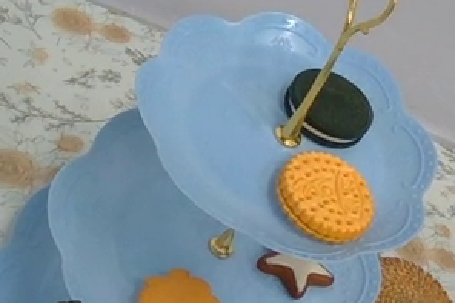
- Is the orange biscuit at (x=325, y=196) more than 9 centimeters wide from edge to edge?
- no
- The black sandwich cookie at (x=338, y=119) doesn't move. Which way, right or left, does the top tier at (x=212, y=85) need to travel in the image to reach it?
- right
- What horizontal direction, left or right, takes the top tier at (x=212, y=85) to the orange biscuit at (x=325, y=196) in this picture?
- right
